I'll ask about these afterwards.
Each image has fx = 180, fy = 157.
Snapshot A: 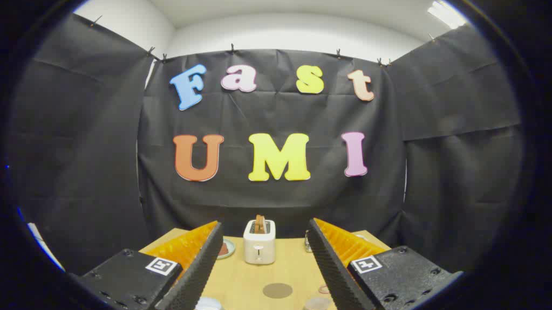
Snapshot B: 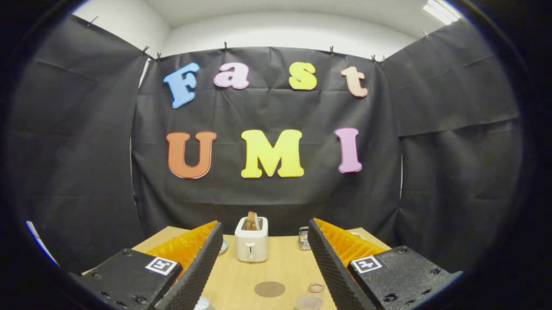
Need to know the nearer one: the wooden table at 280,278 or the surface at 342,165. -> The wooden table at 280,278.
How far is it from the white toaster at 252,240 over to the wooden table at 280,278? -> 198 mm.
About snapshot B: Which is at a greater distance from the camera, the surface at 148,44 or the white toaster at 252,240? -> The surface at 148,44.
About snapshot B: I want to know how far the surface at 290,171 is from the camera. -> 959 mm.
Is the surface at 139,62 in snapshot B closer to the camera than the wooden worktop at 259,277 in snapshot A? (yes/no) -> No.
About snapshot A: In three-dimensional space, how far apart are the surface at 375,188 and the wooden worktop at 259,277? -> 887 mm.
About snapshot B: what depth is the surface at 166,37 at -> 1098 mm.
